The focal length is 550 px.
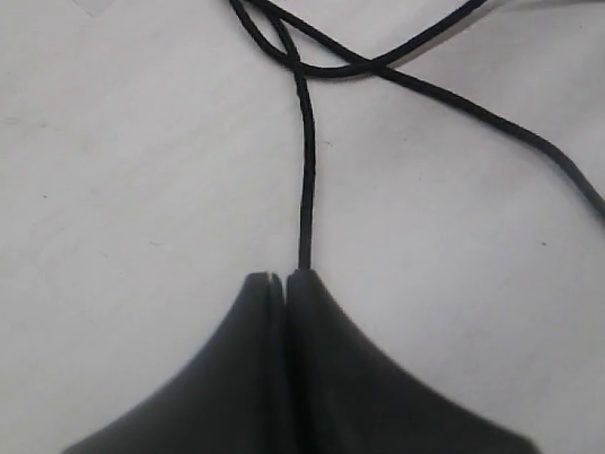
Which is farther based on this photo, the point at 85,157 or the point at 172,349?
the point at 85,157

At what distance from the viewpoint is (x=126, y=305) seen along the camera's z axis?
0.30m

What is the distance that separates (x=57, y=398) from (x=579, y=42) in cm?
35.9

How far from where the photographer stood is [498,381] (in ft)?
0.93

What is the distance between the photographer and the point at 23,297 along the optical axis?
30.5 centimetres

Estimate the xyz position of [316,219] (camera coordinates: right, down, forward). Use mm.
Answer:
(8, -4, 313)

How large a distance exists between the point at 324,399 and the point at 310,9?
32.9cm

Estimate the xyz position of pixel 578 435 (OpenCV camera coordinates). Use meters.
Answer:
(0.129, 0.097, 0.276)

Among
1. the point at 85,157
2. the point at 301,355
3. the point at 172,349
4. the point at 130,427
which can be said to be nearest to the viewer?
the point at 130,427

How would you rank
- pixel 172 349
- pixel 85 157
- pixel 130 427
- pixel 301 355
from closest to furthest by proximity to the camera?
pixel 130 427
pixel 301 355
pixel 172 349
pixel 85 157

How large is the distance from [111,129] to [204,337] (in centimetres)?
14.1

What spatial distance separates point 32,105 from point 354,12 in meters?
0.21

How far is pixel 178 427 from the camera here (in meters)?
0.06

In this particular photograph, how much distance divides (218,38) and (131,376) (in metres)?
0.21

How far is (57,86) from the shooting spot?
13.60 inches

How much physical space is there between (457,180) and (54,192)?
0.767 ft

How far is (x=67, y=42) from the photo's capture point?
1.166ft

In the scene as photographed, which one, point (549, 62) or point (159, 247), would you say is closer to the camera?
point (159, 247)

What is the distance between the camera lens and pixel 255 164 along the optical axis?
324 millimetres

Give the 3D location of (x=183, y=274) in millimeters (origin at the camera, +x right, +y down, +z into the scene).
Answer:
(-66, 26, 306)

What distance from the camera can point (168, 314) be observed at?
0.30 meters

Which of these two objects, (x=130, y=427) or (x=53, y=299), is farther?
(x=53, y=299)

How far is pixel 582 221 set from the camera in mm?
307
